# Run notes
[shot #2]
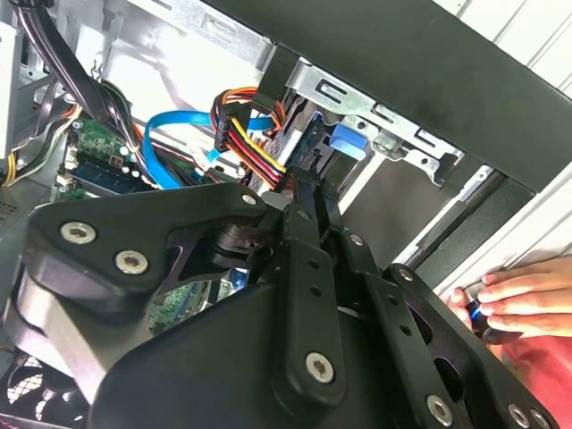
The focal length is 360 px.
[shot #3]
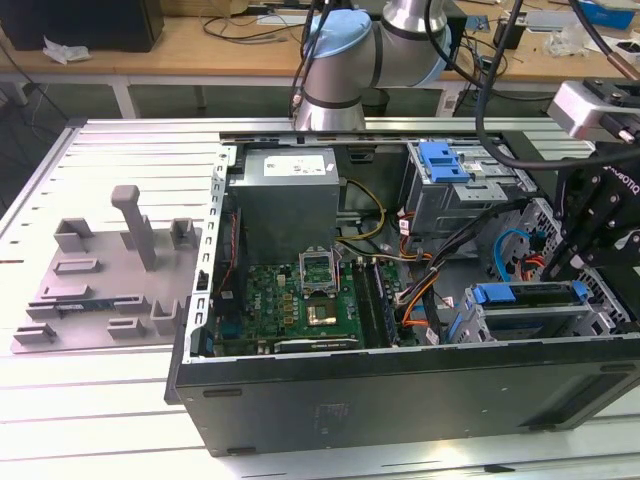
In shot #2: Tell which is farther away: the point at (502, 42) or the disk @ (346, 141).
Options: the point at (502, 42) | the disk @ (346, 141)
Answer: the point at (502, 42)
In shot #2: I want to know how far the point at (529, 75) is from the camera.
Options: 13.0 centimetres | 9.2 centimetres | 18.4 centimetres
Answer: 13.0 centimetres
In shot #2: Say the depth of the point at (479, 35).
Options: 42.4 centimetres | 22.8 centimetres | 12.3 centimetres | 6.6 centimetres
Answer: 12.3 centimetres
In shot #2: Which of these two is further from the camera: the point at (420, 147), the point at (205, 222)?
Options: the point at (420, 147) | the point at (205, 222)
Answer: the point at (420, 147)
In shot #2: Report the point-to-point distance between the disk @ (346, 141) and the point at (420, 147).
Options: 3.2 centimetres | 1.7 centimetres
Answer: 3.2 centimetres
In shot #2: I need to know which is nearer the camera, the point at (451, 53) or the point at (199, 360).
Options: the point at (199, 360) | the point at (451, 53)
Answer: the point at (199, 360)
